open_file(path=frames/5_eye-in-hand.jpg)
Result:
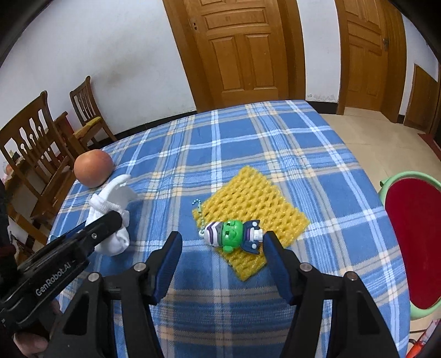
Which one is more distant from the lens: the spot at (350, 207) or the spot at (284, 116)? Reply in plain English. That's the spot at (284, 116).
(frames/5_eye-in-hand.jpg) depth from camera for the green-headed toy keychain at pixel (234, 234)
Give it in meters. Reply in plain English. Roughly 0.115 m from the viewpoint.
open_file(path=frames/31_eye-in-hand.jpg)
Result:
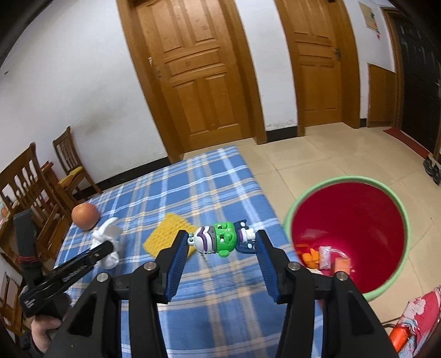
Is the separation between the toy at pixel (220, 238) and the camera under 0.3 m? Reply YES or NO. YES
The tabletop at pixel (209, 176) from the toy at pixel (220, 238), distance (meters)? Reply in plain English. Roughly 0.246 m.
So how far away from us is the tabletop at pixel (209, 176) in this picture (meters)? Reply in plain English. Close to 0.353 m.
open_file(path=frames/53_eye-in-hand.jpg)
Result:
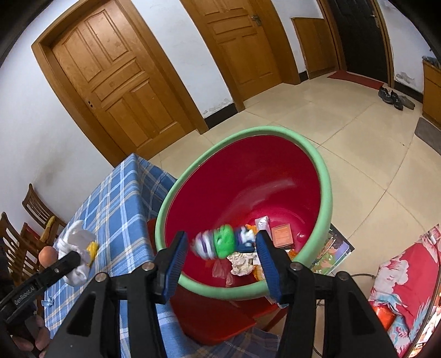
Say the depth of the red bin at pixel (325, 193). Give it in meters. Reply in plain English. About 0.143 m.
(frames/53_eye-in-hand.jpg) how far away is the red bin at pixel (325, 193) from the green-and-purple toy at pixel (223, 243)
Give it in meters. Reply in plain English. Around 0.110 m.
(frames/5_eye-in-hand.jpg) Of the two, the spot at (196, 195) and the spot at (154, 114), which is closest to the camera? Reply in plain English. Pretty sure it's the spot at (196, 195).
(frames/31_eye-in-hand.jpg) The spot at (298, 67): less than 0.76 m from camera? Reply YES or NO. NO
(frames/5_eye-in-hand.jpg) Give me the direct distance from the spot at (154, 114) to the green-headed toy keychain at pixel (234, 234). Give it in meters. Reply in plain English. 1.656 m
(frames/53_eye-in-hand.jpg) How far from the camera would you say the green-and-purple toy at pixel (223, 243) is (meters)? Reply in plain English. The depth is 0.115 m.
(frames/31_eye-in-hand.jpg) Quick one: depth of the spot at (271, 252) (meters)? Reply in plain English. Close to 0.089 m.
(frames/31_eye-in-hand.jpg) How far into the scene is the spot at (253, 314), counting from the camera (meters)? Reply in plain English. Roughly 0.144 m from the viewpoint.
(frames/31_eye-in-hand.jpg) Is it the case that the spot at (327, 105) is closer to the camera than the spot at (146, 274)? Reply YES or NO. NO
